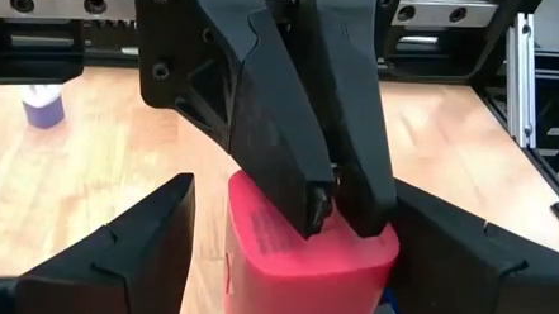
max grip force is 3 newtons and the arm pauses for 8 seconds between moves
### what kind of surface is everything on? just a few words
light wooden surface

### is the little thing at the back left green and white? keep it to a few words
no, it's purple and white

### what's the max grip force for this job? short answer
3 newtons

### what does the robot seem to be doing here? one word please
grasping

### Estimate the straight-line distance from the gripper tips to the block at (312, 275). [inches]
Around 1.3 inches to the block at (312, 275).

